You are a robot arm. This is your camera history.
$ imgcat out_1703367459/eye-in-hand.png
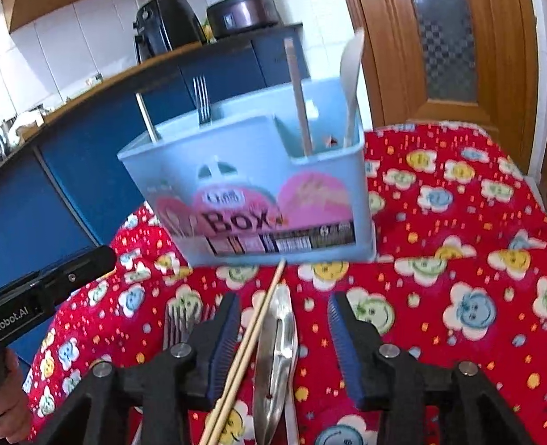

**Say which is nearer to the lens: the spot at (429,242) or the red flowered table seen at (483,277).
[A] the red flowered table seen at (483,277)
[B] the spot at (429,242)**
A

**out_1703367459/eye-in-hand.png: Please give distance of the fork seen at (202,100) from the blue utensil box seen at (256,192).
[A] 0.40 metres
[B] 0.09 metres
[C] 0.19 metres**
B

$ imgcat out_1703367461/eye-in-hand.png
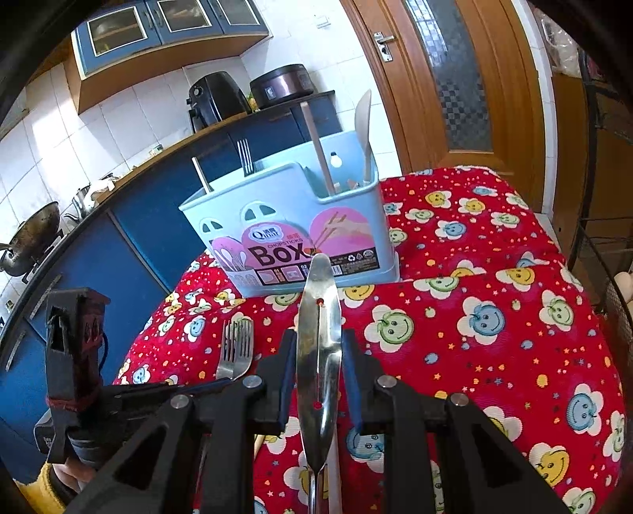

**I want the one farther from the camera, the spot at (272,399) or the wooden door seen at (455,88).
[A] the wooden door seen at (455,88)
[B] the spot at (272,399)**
A

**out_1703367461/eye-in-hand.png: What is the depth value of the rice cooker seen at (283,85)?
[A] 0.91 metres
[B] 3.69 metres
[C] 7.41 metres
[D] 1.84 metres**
A

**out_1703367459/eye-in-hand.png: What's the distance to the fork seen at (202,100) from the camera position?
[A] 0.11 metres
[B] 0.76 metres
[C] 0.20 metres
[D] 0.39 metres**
C

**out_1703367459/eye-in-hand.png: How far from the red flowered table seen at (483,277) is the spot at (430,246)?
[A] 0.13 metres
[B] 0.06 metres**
B

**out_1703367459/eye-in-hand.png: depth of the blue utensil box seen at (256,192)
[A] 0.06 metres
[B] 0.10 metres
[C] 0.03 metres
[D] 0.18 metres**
D

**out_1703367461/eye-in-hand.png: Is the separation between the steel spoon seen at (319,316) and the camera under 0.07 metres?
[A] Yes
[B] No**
B

